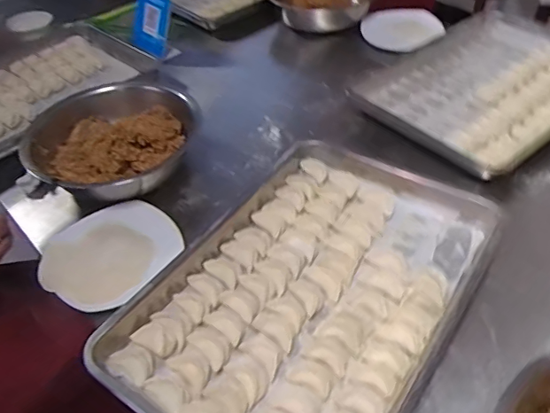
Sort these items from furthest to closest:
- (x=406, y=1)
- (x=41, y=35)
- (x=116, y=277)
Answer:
(x=406, y=1), (x=41, y=35), (x=116, y=277)

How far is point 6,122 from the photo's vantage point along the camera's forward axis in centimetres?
111.5

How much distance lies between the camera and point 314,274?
0.682 metres

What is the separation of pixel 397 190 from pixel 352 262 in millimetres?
169

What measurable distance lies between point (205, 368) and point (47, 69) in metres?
0.795

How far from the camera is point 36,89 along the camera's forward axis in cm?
105.8

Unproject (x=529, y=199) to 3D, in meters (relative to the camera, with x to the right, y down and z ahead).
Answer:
(0.389, -0.010, 0.767)

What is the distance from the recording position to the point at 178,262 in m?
0.679

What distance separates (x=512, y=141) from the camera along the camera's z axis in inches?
34.61

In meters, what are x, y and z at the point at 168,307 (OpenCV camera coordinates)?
(-0.139, 0.132, 0.655)

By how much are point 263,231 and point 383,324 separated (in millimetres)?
223

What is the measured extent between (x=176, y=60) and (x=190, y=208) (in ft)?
1.658

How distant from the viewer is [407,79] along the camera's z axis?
1.047 m

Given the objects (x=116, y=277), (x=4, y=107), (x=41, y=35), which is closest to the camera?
(x=116, y=277)

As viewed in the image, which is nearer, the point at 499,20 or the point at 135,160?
the point at 135,160

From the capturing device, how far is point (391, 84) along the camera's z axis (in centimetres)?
104.1

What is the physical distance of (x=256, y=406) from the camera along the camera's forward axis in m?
0.562

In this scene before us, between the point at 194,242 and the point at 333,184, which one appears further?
the point at 333,184

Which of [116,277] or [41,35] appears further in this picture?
[41,35]

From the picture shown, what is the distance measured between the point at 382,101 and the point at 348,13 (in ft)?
1.065

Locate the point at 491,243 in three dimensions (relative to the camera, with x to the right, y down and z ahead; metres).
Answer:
(0.285, 0.048, 0.657)

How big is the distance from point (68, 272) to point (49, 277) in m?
0.027

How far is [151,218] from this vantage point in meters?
0.842
